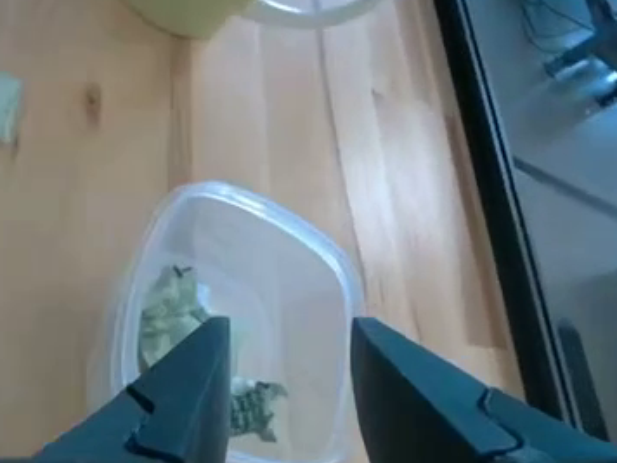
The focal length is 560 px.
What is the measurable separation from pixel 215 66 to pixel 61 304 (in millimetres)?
150

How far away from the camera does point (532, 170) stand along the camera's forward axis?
2587 millimetres

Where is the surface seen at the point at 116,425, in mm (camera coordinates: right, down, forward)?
(-22, 22, 63)

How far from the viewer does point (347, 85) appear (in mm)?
354

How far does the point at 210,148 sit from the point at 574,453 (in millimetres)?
220

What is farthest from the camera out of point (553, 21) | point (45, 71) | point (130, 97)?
point (553, 21)

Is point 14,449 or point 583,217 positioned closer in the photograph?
point 14,449

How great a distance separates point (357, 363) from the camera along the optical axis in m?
0.11

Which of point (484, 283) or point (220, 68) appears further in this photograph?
point (484, 283)

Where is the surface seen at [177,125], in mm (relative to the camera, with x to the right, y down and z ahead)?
(-60, -48, 254)

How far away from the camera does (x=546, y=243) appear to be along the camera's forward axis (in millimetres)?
2406

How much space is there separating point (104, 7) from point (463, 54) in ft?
0.95

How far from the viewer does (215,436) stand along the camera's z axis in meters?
0.08

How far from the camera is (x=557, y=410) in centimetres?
34.1

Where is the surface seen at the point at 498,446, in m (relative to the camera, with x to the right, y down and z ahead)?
(0.021, 0.024, 0.064)

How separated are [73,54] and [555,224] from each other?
2559 millimetres

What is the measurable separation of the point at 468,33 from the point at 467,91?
0.170 ft

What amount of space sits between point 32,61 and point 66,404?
0.442ft

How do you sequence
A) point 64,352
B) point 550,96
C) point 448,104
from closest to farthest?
1. point 64,352
2. point 448,104
3. point 550,96

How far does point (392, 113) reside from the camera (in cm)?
37.5

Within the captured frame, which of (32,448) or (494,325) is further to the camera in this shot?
(494,325)

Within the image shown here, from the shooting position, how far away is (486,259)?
379 millimetres

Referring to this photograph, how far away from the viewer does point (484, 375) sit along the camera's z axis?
332 millimetres
